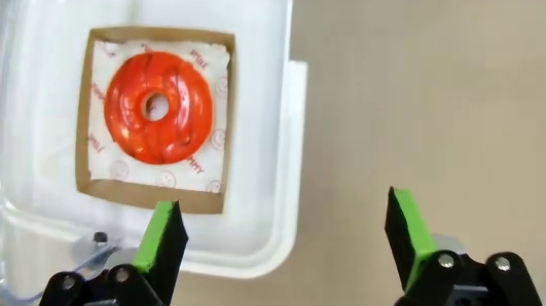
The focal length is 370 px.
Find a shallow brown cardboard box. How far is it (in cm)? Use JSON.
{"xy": [136, 194], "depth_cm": 30.4}
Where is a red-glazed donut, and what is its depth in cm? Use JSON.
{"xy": [172, 138], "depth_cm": 28.3}
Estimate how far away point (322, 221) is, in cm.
30.9
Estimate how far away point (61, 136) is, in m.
0.327
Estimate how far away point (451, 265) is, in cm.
8.5
